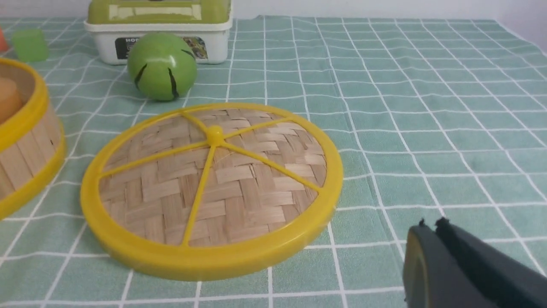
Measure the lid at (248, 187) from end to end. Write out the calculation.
True size ≈ 20.8 cm
Opposite edges: (82, 207), (342, 176)
Size in pixels = √((342 - 82)² + (207 - 176)²) = 262 px
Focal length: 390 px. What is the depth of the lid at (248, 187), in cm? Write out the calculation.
Distance from the camera = focal length × true size / size in pixels = 390 × 20.8 / 262 = 31.0 cm
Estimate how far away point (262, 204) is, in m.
0.29
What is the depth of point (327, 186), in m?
0.31
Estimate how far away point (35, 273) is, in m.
0.27
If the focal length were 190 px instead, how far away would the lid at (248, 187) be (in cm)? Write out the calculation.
Distance from the camera = focal length × true size / size in pixels = 190 × 20.8 / 262 = 15.1 cm
